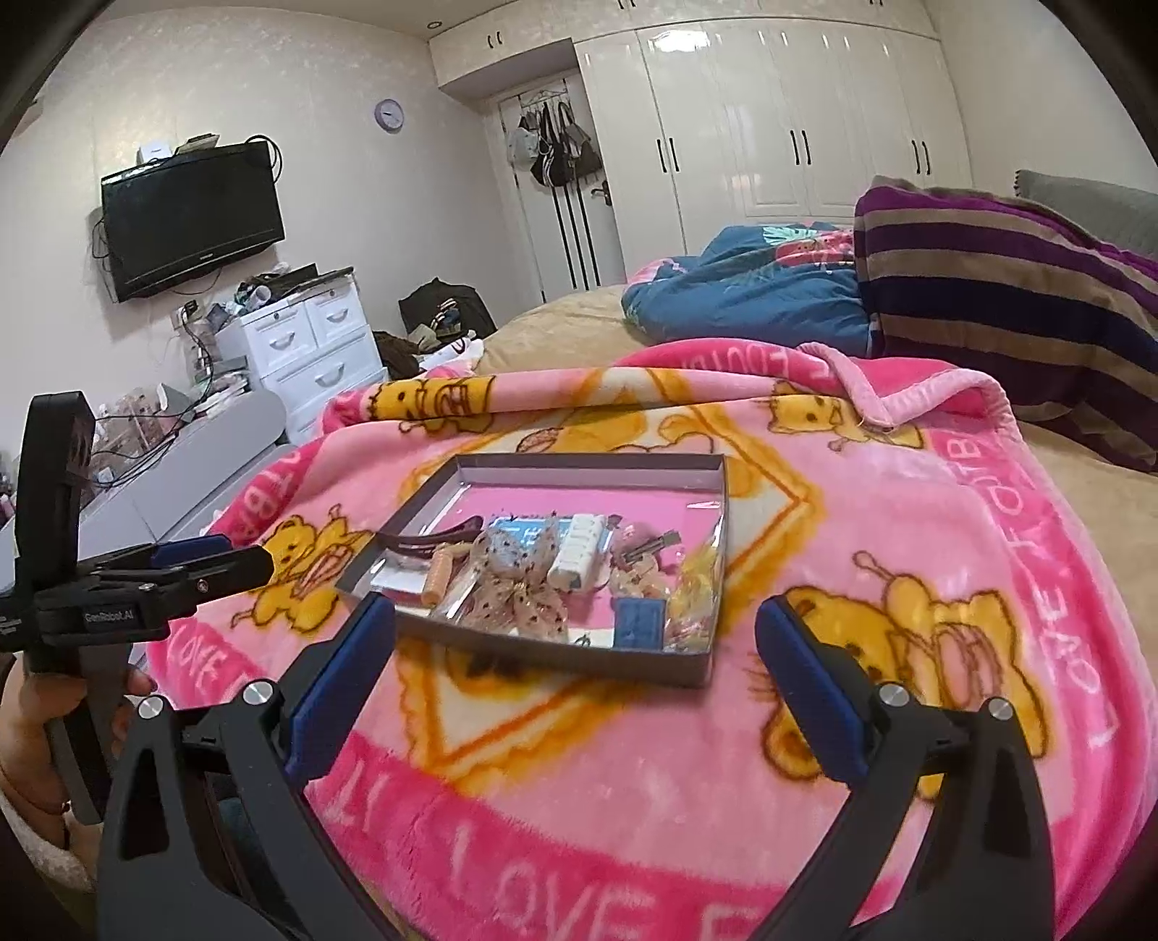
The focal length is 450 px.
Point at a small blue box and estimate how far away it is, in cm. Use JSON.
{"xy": [641, 619], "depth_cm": 26.2}
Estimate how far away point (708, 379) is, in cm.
55.9
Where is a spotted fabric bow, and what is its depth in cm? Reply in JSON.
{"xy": [512, 596], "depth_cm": 32.0}
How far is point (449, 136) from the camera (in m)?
2.281
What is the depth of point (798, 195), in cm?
191.9
